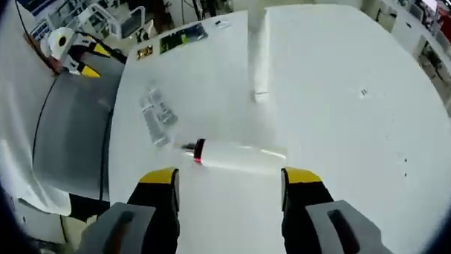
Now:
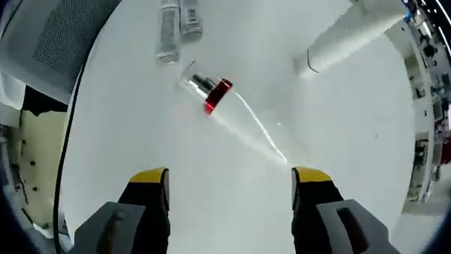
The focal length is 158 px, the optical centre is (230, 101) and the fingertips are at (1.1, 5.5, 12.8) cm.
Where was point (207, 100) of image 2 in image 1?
[194, 157]
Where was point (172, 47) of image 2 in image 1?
[161, 134]
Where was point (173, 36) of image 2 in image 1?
[158, 126]
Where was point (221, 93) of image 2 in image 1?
[201, 148]
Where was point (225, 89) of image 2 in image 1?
[202, 144]
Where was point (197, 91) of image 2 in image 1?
[187, 154]
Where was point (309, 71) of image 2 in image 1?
[260, 95]
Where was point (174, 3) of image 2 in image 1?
[148, 103]
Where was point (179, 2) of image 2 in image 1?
[151, 101]
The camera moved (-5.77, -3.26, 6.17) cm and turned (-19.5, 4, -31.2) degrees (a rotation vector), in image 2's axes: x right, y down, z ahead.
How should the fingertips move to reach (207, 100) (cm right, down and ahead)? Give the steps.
Match in image 1: (194, 157)
Lens distortion: too large to triangulate
Depth ~ 16.5 cm
Right of the camera = (x - centre x) * depth / focal length = (207 - 230) * 16.5 / 158 = -2.4 cm
Down from the camera = (y - centre y) * depth / focal length = (100 - 101) * 16.5 / 158 = -0.1 cm
From the fingertips = (right, down, depth) - fingertips = (-2.4, -0.1, 16.5) - (1.1, 5.5, 12.8) = (-3.5, -5.6, 3.7) cm
Between the fingers? no
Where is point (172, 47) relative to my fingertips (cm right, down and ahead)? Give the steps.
Match in image 1: (161, 134)
Lens distortion: too large to triangulate
Depth ~ 16.9 cm
Right of the camera ~ -6.8 cm
Down from the camera ~ -6.4 cm
From the fingertips = (right, down, depth) - fingertips = (-6.8, -6.4, 16.9) - (1.1, 5.5, 12.8) = (-7.9, -11.9, 4.1) cm
Between the fingers? no
